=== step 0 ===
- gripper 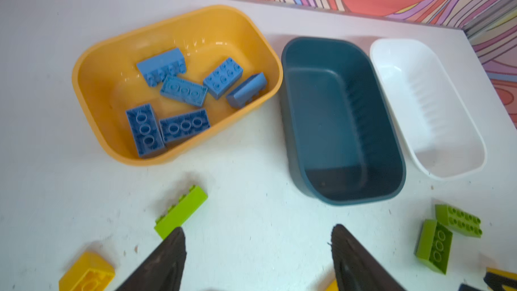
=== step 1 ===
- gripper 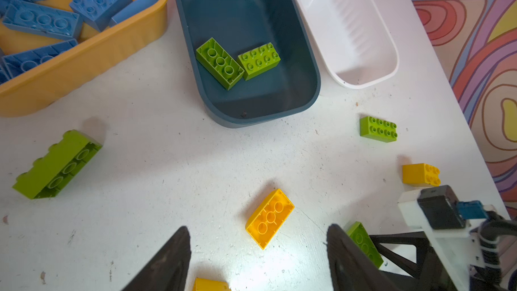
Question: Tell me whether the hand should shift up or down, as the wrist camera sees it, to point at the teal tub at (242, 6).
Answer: Up

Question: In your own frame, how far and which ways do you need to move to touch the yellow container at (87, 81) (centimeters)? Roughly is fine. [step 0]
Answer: 20 centimeters to the left, then 3 centimeters up, then 17 centimeters forward

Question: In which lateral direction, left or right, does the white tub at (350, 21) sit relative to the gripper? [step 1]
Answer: Right

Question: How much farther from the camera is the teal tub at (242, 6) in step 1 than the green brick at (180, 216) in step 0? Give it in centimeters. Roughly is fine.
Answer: 10 centimeters

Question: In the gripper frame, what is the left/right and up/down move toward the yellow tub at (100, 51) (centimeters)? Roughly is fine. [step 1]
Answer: 16 centimeters to the left, then 7 centimeters up

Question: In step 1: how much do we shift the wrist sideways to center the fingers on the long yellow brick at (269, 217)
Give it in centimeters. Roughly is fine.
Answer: 2 centimeters to the right

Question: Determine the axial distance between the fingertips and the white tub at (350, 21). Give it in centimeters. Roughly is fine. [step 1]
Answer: 37 centimeters

